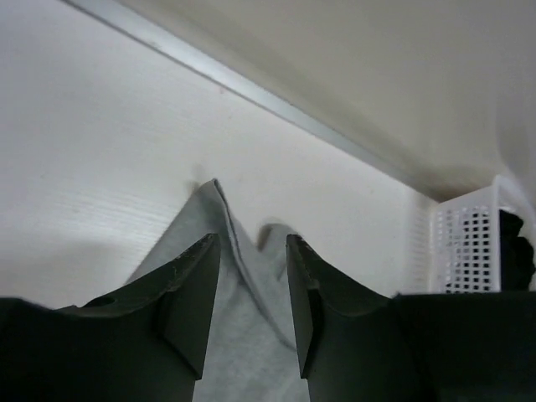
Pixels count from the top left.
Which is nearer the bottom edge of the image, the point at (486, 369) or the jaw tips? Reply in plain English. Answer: The point at (486, 369) is nearer the bottom of the image than the jaw tips.
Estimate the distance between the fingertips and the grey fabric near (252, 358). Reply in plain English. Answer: roughly 19.3 centimetres
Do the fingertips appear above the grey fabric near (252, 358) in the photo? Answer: yes
